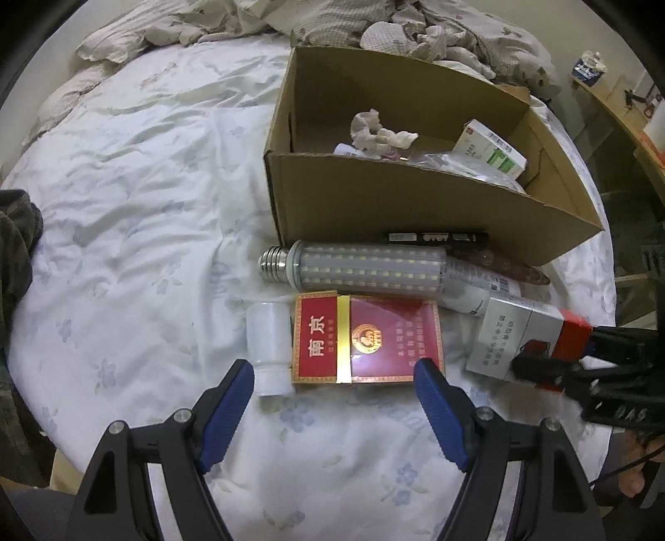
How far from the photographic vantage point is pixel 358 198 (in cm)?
12.9

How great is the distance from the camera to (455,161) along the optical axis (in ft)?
0.608

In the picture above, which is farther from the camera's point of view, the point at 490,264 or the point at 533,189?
the point at 533,189

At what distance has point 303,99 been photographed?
21.4 cm

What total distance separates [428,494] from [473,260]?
0.563ft

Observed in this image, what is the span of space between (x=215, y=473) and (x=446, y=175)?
8.56 inches

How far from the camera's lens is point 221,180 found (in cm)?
20.0

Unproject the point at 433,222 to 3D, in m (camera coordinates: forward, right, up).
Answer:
(0.149, 0.062, 0.045)

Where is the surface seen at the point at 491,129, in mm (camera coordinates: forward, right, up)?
(234, 203, 210)

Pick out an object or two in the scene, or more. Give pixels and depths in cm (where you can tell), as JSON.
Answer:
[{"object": "dark red cigarette pack", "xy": [366, 337], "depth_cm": 14.8}, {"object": "wooden shelf", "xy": [620, 105]}, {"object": "rumpled quilt", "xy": [374, 25]}, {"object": "brown cardboard box", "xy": [416, 216], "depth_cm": 14.3}, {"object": "black marker", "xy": [436, 239], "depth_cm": 15.6}, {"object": "small white vial", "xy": [267, 345], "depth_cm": 14.1}]

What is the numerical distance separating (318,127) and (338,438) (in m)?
0.299

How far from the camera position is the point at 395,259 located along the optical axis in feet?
0.467

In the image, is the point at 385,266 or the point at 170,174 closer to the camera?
the point at 385,266

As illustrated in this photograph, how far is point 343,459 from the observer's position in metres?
0.136

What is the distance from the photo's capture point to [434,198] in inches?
4.96

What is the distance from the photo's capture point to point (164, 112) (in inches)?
10.41

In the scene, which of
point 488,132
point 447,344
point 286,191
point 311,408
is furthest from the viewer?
point 488,132

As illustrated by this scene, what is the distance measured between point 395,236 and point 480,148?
181mm
